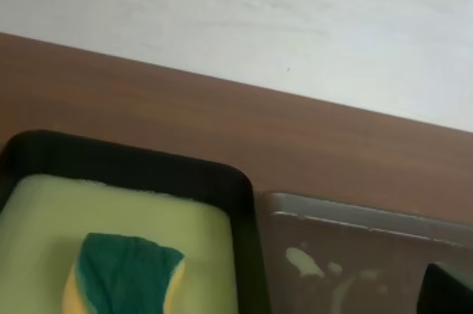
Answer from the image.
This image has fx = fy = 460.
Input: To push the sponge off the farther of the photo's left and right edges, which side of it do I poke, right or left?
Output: Left.
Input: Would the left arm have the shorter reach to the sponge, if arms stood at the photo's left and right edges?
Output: Yes.
